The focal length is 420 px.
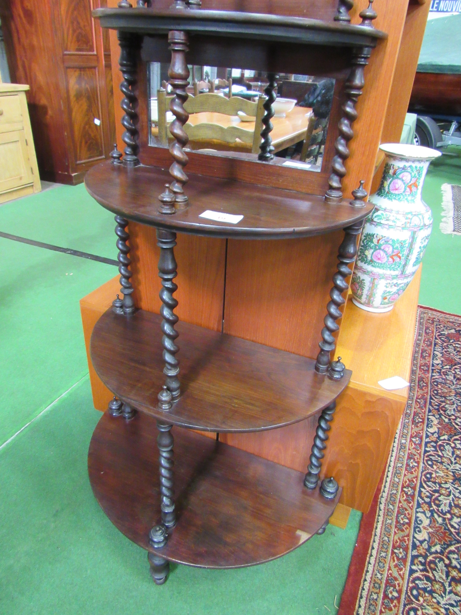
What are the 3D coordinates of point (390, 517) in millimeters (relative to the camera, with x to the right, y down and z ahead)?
(476, 624, 1264)

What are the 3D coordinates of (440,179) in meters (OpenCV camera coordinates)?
(2.33, -1.41, 4.70)

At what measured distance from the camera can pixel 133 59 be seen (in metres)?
0.91

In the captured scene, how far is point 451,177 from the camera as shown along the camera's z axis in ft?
15.8

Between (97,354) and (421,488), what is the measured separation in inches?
43.1

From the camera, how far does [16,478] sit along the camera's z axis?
128 cm

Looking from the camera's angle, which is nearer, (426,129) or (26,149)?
(26,149)

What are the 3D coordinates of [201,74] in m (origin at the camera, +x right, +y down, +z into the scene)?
(-0.06, -0.48, 0.87)

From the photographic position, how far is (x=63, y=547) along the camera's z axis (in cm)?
112

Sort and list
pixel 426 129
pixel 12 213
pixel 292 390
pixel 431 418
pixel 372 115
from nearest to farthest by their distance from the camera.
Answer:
pixel 372 115, pixel 292 390, pixel 431 418, pixel 12 213, pixel 426 129

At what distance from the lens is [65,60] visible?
3.32 metres

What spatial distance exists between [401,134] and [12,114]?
281 centimetres

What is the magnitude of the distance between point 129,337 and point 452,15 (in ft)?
22.5

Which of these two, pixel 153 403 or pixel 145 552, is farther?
pixel 145 552

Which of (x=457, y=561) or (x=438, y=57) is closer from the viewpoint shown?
(x=457, y=561)

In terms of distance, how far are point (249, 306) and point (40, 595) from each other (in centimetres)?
85

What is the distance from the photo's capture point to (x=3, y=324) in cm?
194

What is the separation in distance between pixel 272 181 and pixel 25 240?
2.30 metres

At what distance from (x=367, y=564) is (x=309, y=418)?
1.38 feet

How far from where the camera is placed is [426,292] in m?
2.48

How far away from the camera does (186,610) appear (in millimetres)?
1005

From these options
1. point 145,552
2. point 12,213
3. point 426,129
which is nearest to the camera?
point 145,552

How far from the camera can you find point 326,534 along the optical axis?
3.99 ft
